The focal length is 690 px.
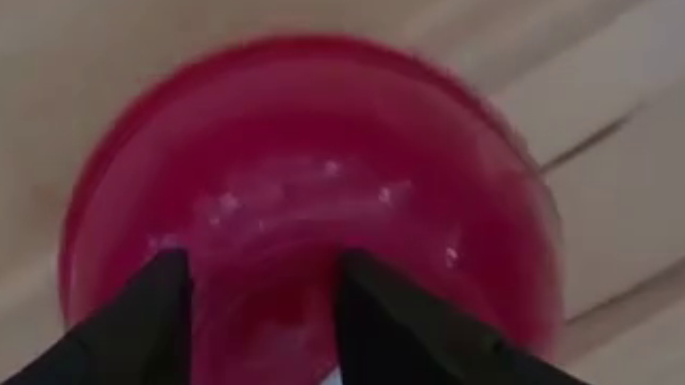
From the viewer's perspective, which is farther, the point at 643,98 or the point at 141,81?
the point at 643,98

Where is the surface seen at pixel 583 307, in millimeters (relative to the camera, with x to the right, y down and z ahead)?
(57, 28, 181)

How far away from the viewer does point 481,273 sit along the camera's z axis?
0.128 meters

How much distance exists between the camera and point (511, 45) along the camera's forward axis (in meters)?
0.164

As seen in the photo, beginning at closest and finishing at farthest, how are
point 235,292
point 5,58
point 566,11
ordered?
point 235,292 → point 5,58 → point 566,11

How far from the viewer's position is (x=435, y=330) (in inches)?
3.19

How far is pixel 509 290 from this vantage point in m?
0.132

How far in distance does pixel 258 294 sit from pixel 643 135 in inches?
4.24

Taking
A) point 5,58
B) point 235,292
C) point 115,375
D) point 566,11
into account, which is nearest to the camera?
point 115,375

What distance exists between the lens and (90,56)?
14.7 centimetres

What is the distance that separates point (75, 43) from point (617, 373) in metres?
0.154

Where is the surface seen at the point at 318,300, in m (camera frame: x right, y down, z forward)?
(-0.004, 0.017, 0.113)

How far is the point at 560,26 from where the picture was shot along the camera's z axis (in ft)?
0.541

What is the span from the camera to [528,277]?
0.137 m

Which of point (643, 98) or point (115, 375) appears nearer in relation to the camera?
point (115, 375)

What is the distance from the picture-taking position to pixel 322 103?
122 mm

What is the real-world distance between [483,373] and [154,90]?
94 millimetres

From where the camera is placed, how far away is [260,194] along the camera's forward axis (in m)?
0.115

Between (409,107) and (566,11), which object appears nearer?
(409,107)

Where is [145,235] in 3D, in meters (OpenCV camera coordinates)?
(-0.034, 0.007, 0.116)

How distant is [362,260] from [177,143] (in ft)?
0.133

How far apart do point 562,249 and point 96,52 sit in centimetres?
11.9
